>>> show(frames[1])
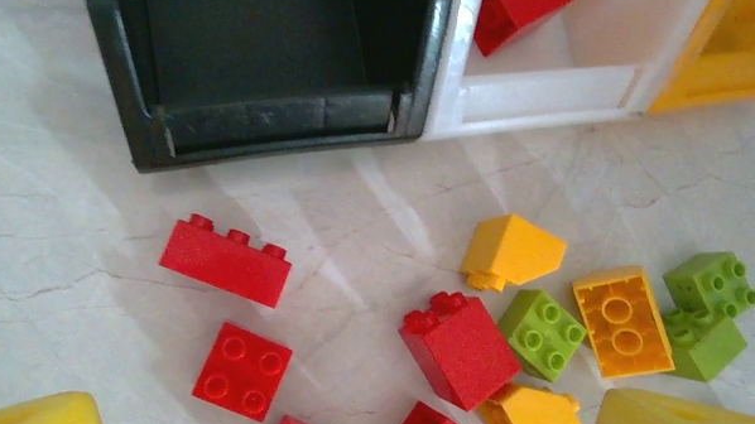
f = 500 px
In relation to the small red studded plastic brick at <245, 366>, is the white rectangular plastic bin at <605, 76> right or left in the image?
right
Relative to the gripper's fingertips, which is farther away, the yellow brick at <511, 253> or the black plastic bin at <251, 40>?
black plastic bin
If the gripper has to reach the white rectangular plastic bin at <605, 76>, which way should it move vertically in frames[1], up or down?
up
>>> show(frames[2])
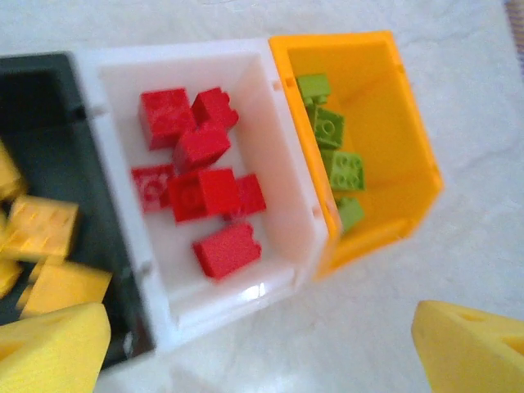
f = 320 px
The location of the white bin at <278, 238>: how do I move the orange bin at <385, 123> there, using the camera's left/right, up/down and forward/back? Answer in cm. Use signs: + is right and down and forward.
[-10, 10, -3]
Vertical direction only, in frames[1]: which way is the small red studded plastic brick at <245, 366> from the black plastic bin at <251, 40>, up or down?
down
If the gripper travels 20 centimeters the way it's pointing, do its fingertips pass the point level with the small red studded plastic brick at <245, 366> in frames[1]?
yep
